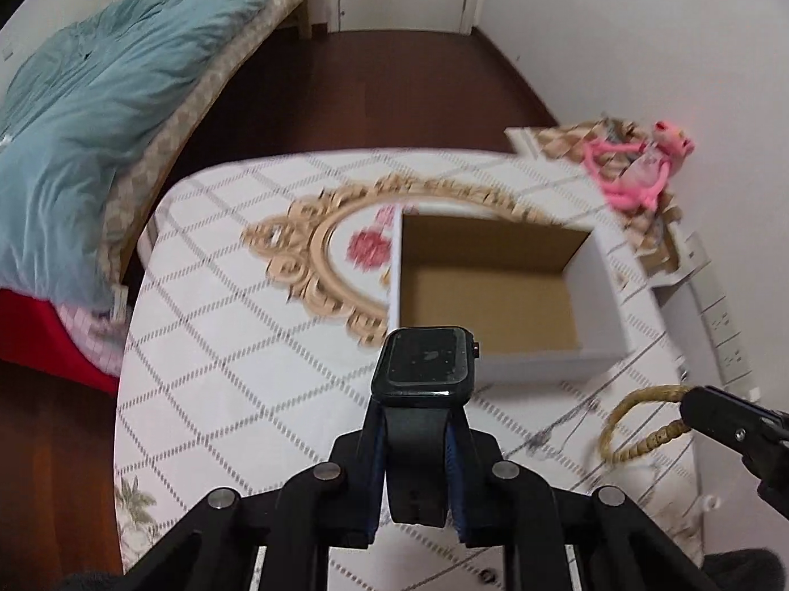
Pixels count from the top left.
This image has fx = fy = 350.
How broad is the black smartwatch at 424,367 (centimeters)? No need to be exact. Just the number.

3

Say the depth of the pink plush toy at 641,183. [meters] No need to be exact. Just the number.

0.64

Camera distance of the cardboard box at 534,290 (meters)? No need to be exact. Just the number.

0.32

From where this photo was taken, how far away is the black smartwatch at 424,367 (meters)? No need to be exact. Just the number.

0.11

